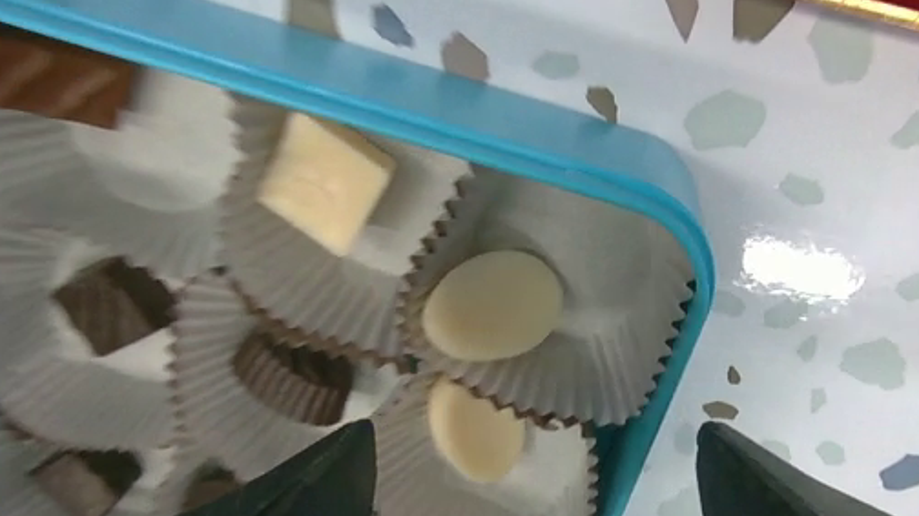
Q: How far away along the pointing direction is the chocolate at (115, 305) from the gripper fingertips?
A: I'd say 6.5 cm.
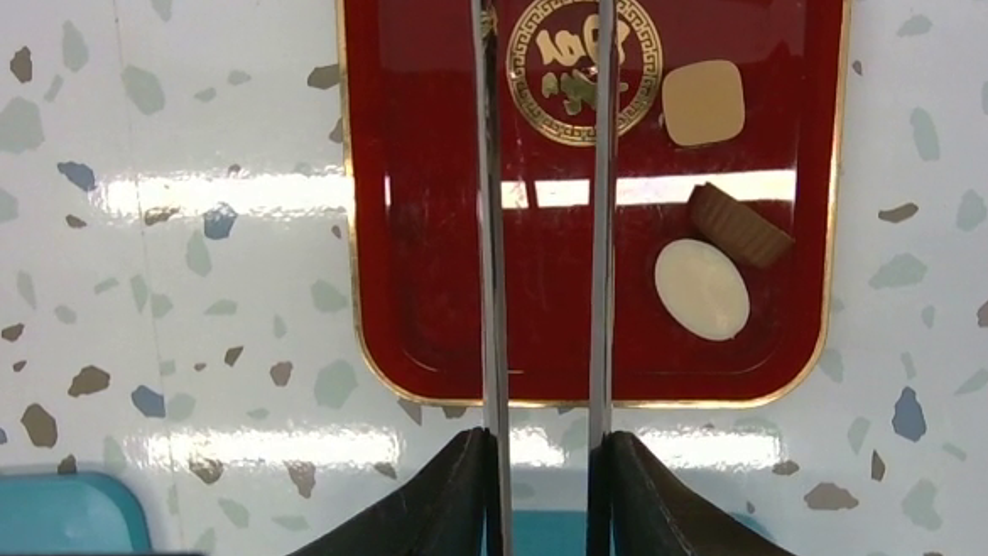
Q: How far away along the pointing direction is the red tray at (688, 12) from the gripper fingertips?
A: I'd say 16.1 cm.
